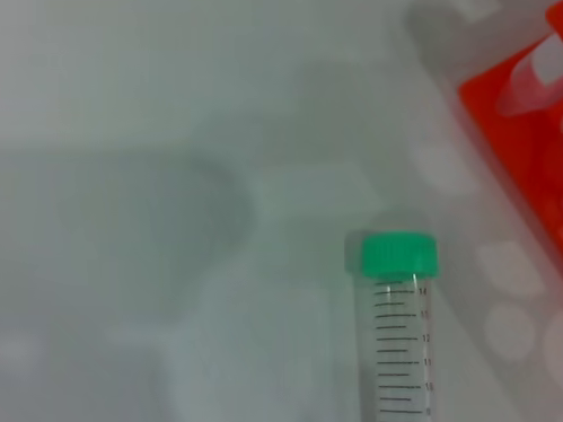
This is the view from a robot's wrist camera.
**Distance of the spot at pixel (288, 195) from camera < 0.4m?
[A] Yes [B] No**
A

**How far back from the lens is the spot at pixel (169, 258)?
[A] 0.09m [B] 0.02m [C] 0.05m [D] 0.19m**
D

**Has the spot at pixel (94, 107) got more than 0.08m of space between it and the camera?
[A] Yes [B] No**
A

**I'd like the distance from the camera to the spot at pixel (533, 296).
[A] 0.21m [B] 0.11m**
A

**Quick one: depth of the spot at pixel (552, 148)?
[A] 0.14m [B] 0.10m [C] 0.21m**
C

